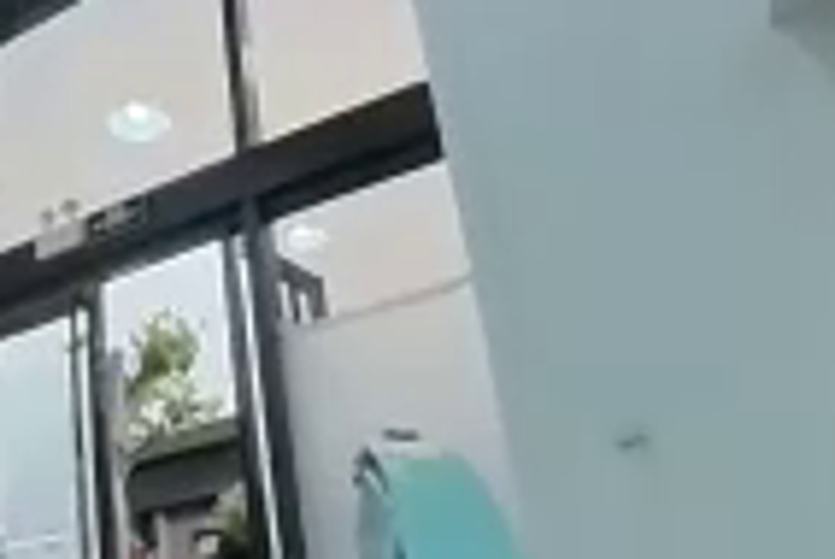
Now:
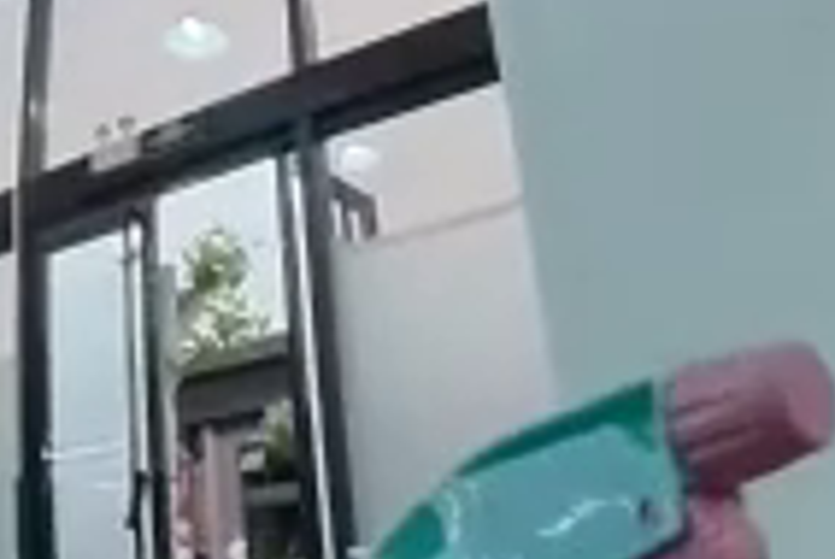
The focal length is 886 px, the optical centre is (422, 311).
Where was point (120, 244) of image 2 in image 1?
[66, 330]
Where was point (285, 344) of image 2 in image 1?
[236, 427]
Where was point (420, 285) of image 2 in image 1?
[371, 364]
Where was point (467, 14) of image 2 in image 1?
[408, 93]
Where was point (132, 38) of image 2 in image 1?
[75, 121]
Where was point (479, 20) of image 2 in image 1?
[420, 99]
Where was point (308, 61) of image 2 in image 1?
[251, 143]
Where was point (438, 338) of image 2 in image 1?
[390, 418]
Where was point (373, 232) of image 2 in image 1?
[322, 313]
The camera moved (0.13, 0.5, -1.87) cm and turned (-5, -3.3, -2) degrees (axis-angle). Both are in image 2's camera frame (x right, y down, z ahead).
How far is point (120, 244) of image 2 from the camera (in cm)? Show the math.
In image 1: (66, 330)
Lens distortion: too large to triangulate
Estimated depth ≈ 370.4 cm
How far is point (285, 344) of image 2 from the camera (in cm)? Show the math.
In image 1: (236, 427)
Lens distortion: small
Corrected for the turn = (236, 427) rotated by (5, 3.3, 2) degrees = (287, 343)
Parallax in x = 287 - 285 = 2 px, too small to triangulate
Estimated depth ≈ 325.5 cm
